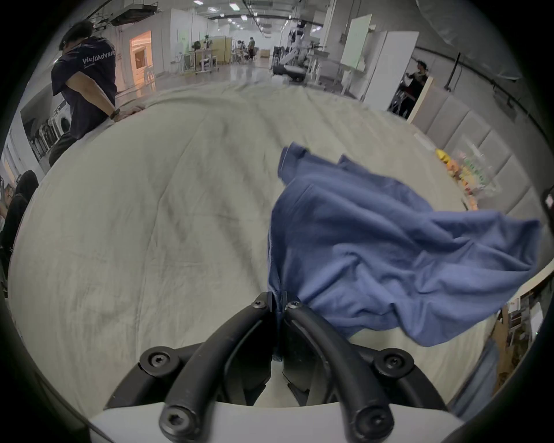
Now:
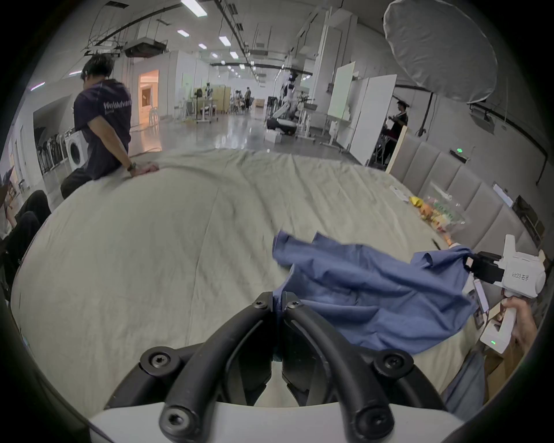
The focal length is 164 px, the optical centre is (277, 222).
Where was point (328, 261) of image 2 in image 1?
[362, 191]
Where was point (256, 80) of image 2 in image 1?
[261, 31]
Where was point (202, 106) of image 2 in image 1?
[201, 58]
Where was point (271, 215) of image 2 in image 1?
[278, 132]
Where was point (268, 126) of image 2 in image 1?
[275, 72]
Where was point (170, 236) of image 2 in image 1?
[139, 165]
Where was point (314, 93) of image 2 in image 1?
[325, 42]
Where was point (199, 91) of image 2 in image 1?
[197, 43]
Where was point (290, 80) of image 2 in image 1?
[298, 26]
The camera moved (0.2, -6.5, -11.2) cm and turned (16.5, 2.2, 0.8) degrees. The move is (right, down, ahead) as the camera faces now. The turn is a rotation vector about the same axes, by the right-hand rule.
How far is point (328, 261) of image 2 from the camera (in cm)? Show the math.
Match in image 1: (362, 191)
Lens distortion: too large to triangulate
Depth by eye ≈ 30.0 cm
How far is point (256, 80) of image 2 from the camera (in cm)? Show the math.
Match in image 1: (261, 31)
Lens distortion: too large to triangulate
Depth by eye ≈ 466.9 cm
